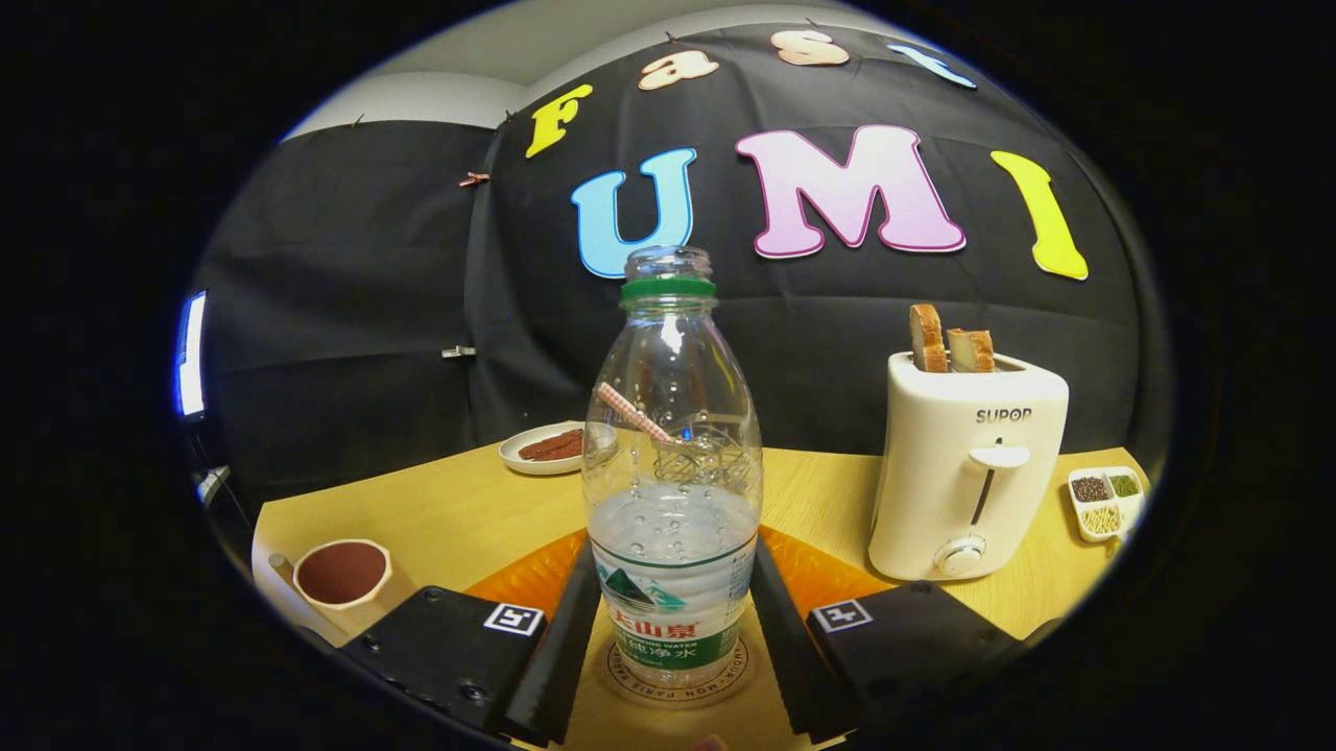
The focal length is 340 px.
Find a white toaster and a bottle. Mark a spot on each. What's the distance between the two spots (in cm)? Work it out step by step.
White toaster: pixel (925, 512), depth ≈ 14.5 cm
Bottle: pixel (670, 481), depth ≈ 9.5 cm
Difference across the image ≈ 15.3 cm
Depth difference = 14.5 - 9.5 = 5.0 cm
Distance = √(difference across the image² + depth difference²) = √(15.3² + 5.0²) = 16.1 cm
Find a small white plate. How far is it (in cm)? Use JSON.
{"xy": [564, 465], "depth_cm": 46.1}
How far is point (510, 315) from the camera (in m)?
0.895
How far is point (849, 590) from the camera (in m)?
0.079
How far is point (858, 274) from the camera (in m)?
0.418
